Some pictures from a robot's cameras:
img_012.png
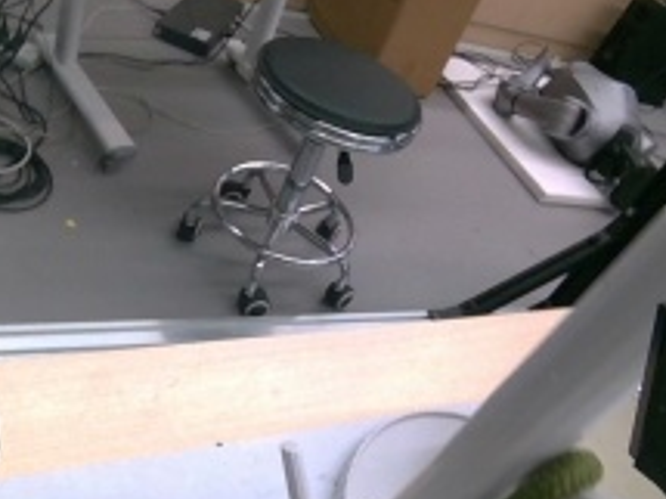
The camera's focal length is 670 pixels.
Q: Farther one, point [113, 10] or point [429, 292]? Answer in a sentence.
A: Of point [113, 10] and point [429, 292], the more remote from the camera is point [113, 10].
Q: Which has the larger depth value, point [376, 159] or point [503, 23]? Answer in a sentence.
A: Given point [376, 159] and point [503, 23], the farther one from the lens is point [503, 23].
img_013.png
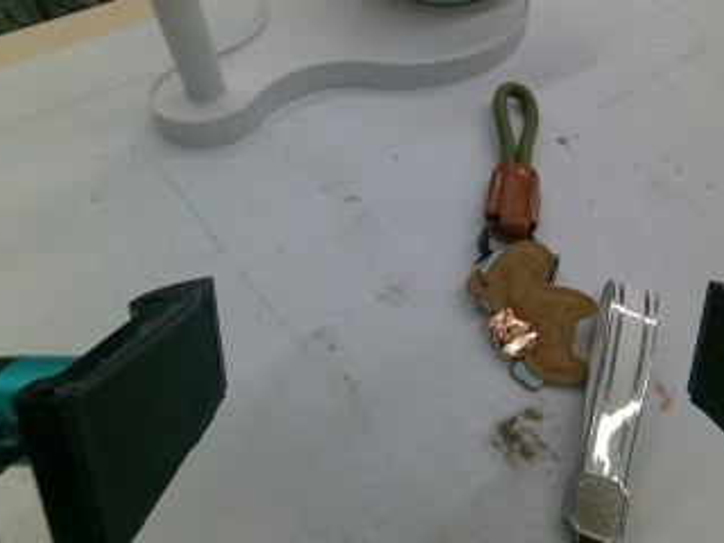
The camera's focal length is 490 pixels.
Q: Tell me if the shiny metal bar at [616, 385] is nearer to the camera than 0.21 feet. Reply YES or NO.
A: NO
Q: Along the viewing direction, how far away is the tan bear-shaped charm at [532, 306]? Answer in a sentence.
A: From the viewpoint of this photo, the tan bear-shaped charm at [532, 306] is 0.6 feet away.
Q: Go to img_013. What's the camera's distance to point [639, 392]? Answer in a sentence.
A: In camera coordinates, point [639, 392] has a depth of 0.5 feet.
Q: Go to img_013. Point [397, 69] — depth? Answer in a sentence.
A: The camera is separated from point [397, 69] by 0.9 feet.
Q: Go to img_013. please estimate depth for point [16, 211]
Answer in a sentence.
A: The range from the camera to point [16, 211] is 0.8 feet.
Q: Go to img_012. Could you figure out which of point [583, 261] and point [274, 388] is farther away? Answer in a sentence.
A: Checking point [583, 261] against point [274, 388], the farther from the camera turns out to be point [583, 261].
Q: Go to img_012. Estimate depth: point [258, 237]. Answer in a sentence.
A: The range from the camera to point [258, 237] is 4.9 feet.
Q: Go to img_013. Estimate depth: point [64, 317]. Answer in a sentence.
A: The distance from the camera to point [64, 317] is 0.7 feet.
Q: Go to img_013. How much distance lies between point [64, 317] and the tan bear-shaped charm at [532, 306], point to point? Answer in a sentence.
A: Point [64, 317] and the tan bear-shaped charm at [532, 306] are 0.6 feet apart.
